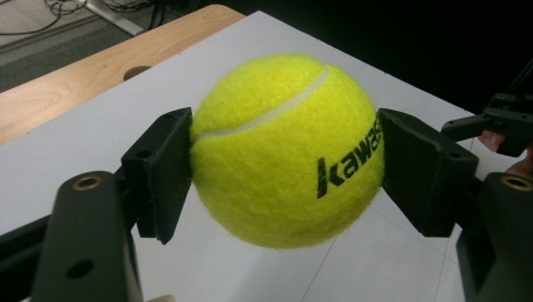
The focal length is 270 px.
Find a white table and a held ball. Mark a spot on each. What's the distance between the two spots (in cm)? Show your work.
White table: at (94, 132), depth ≈ 28.1 cm
Held ball: at (285, 151), depth ≈ 6.2 cm
Offset across the image ≈ 18.3 cm
Depth offset = 28.1 - 6.2 = 21.9 cm
Straight-line distance = √(offset across the image² + depth offset²) = √(18.3² + 21.9²) = 28.5 cm
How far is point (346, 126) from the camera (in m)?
0.07
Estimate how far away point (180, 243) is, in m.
0.23
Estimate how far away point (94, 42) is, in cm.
145.9
